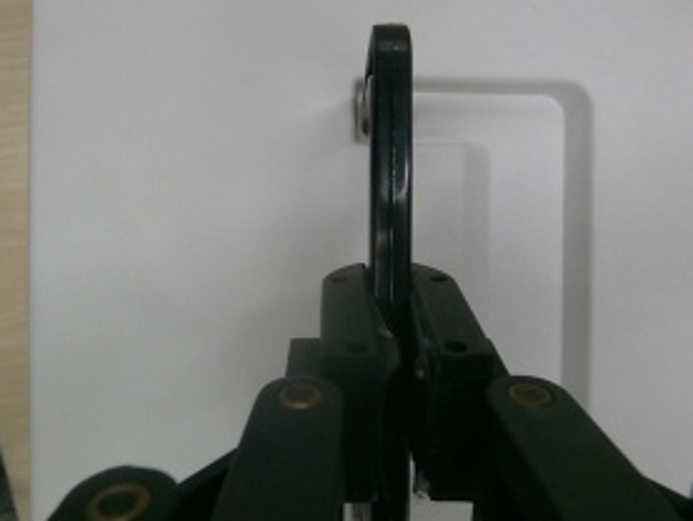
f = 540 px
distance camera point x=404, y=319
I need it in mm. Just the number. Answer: 100
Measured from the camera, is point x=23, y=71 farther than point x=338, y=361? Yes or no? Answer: yes
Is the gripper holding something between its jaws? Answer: Yes, the gripper is holding a slender black object.
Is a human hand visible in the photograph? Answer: No, none is visible.
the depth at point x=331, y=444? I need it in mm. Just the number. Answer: 63
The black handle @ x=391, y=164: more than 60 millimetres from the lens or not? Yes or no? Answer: yes
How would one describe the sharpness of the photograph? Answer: Slightly soft and grainy
